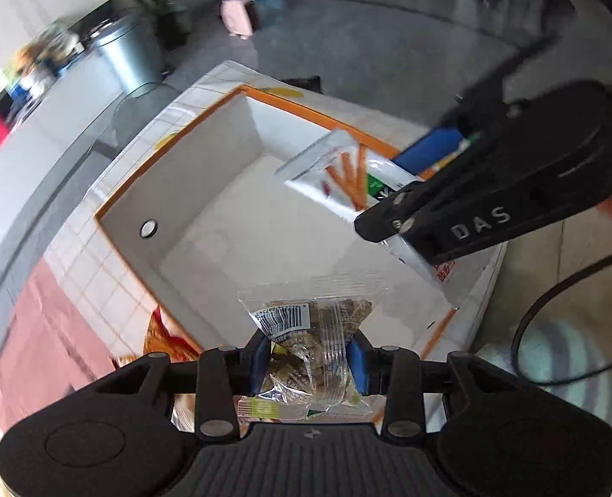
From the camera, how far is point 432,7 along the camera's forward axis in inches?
58.33

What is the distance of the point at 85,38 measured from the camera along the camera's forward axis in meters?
1.12

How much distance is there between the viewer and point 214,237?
1.165 ft

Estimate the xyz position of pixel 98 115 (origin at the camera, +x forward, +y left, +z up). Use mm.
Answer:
(1322, 1105, 718)

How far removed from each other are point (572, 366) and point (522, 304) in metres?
0.10

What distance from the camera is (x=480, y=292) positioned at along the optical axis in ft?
0.93

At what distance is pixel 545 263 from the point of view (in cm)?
28.8

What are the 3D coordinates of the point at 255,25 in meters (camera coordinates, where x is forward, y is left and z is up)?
(1.378, 0.270, 1.190)

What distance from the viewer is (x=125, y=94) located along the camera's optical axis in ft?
4.50

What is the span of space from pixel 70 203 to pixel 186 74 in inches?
32.48

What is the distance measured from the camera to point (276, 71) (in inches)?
48.34

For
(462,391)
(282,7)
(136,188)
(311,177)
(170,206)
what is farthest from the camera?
(282,7)

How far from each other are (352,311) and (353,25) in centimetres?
176.7

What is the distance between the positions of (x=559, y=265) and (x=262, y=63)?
141.4cm

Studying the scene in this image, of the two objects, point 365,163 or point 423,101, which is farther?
point 423,101

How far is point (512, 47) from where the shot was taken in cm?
122.9

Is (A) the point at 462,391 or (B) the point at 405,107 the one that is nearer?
(A) the point at 462,391

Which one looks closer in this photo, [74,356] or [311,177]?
[311,177]

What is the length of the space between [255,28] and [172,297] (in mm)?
1642

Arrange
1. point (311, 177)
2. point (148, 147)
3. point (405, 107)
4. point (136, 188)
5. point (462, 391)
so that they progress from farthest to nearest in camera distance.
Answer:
point (405, 107) → point (148, 147) → point (136, 188) → point (311, 177) → point (462, 391)

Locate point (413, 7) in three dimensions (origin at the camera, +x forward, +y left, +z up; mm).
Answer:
(1481, -661, 1519)

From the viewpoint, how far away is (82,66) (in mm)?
1093

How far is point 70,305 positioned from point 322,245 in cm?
34.9
